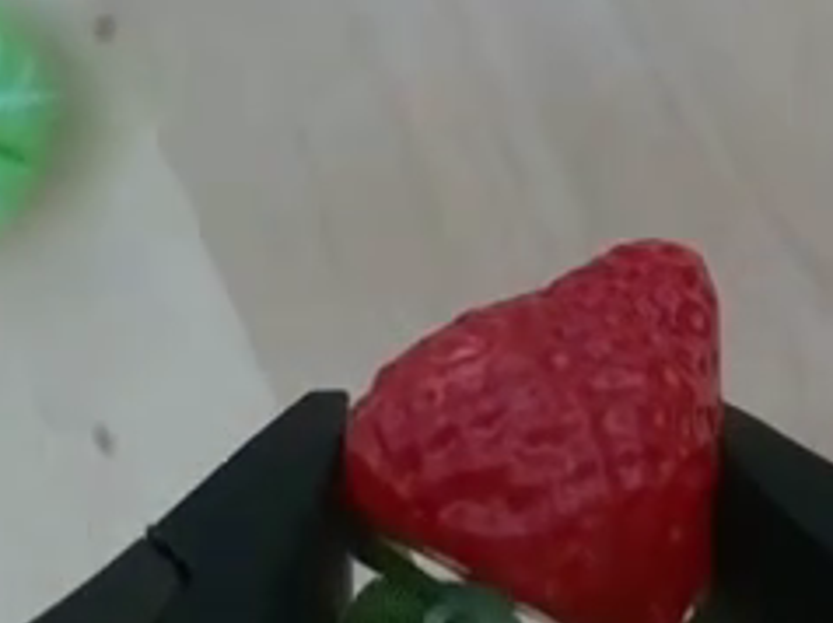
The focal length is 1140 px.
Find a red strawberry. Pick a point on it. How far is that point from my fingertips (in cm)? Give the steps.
Where the fingertips would meet: pixel (537, 462), depth ≈ 11.0 cm
Red strawberry: pixel (537, 425), depth ≈ 8.3 cm
Ahead = object depth - fingertip depth = 8.3 - 11.0 = -2.7 cm
Right of the fingertips ≈ -0.2 cm
Down from the fingertips ≈ -0.7 cm
Distance = sqrt(ahead^2 + right^2 + down^2) = sqrt((-2.7)^2 + (-0.2)^2 + (-0.7)^2) = 2.8 cm
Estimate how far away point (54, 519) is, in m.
0.238
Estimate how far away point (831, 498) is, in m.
0.083
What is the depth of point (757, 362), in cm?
22.7
